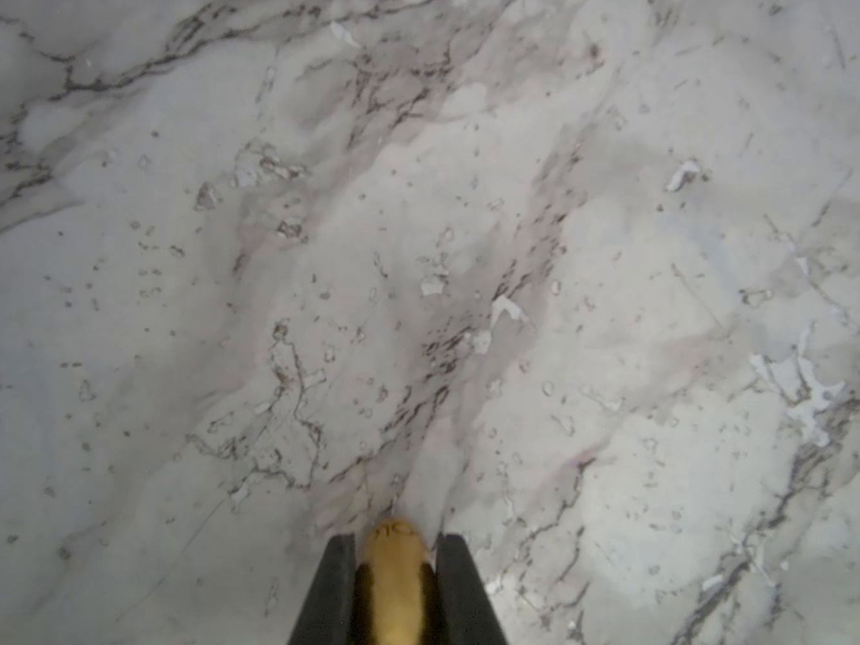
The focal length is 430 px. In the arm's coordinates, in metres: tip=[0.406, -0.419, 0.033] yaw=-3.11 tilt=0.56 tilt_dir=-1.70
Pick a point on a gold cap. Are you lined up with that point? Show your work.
Gold cap: at (395, 590)
Going straight down, the gripper lands at: (387, 553)
Offset right in the picture ≈ -0.001 m
Offset up in the picture ≈ 0.002 m
Picture right, in the arm's axes = (cos(yaw), sin(yaw)) = (cos(-3.11), sin(-3.11)) = (-1.000, -0.032)
Picture up, in the arm's axes = (-sin(yaw), cos(yaw)) = (0.032, -1.000)
Move = offset right · picture right + offset up · picture up = -0.001 · (-1.000, -0.032) + 0.002 · (0.032, -1.000) = (0.001, -0.002) m
Goal = tip + move = (0.406, -0.419) + (0.001, -0.002) = (0.407, -0.421) m
Length of the move = √(0.001² + (-0.002)²) = 0.002 m
Lined up (within 0.02 m)? 0.002 < 0.02, so yes
